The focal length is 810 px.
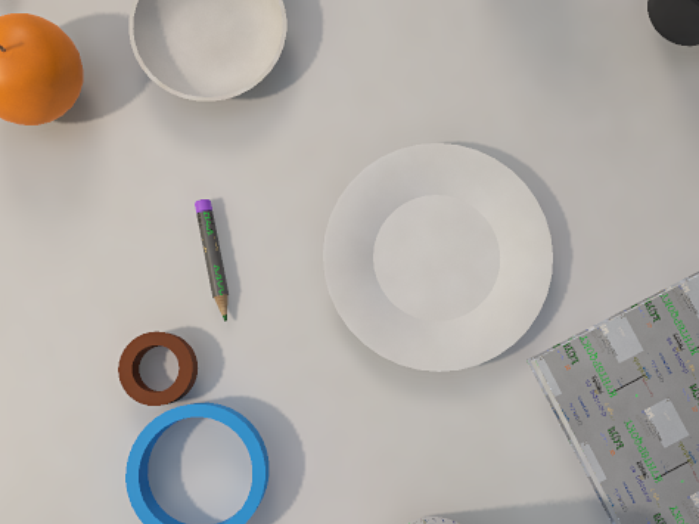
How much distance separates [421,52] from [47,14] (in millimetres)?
277

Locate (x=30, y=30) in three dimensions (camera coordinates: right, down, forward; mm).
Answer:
(-209, -152, 538)

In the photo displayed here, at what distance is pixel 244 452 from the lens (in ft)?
1.850

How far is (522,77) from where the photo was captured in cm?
59.7

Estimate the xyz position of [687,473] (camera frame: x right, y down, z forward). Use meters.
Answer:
(0.226, 0.141, 0.531)

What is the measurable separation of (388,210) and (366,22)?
0.143 meters

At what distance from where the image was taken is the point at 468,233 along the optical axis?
22.76 inches

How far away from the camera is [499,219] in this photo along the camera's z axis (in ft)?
1.890

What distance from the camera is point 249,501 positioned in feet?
1.759

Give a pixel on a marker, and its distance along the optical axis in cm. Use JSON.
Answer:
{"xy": [213, 254], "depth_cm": 57.0}

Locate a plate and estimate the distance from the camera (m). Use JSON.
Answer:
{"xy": [438, 257], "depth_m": 0.576}

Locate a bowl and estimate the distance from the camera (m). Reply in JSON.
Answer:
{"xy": [207, 25], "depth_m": 0.600}

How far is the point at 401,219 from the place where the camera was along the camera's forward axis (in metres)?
0.580

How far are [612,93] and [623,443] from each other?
9.99 inches

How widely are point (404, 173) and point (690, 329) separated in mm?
225

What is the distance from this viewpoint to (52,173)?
1.939 ft

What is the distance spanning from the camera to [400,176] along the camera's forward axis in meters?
0.577
